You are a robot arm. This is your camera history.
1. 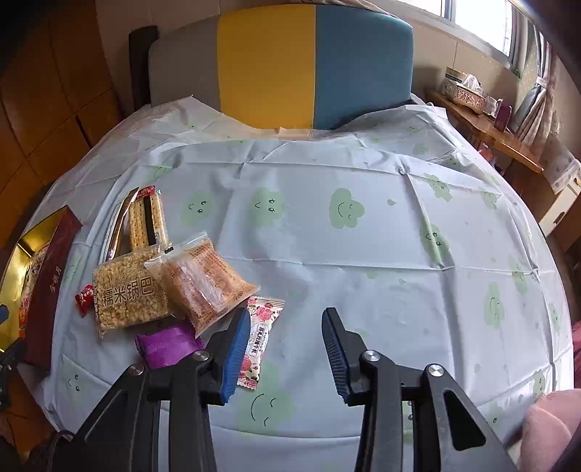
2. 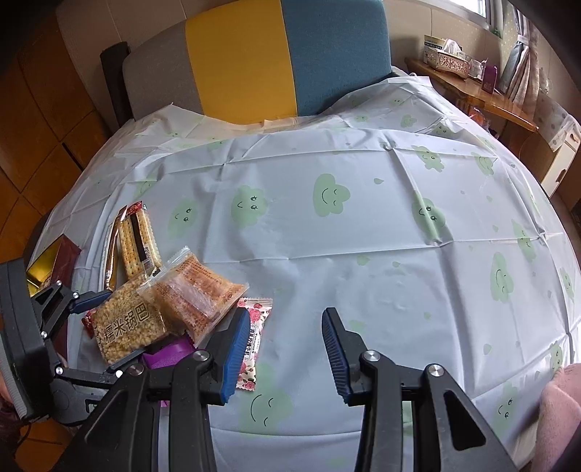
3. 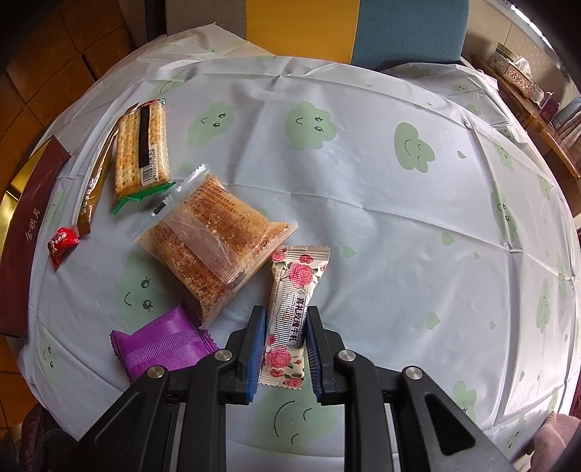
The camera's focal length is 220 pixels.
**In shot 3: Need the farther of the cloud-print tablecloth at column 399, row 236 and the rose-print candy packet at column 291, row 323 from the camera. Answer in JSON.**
{"estimate": "cloud-print tablecloth"}

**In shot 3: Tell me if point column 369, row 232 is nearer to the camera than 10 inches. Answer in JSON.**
{"estimate": true}

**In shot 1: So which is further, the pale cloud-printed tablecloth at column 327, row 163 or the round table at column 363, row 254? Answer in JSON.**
{"estimate": "pale cloud-printed tablecloth"}

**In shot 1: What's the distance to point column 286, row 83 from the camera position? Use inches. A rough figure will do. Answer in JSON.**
{"estimate_in": 25}

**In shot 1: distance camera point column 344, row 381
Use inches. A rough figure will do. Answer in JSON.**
{"estimate_in": 3}

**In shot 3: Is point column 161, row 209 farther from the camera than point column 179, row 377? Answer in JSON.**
{"estimate": true}

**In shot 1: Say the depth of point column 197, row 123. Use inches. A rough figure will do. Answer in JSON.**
{"estimate_in": 24}

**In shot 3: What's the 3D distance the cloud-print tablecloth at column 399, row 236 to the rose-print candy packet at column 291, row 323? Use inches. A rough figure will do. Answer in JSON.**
{"estimate_in": 4}

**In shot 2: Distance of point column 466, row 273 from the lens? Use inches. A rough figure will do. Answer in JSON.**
{"estimate_in": 7}

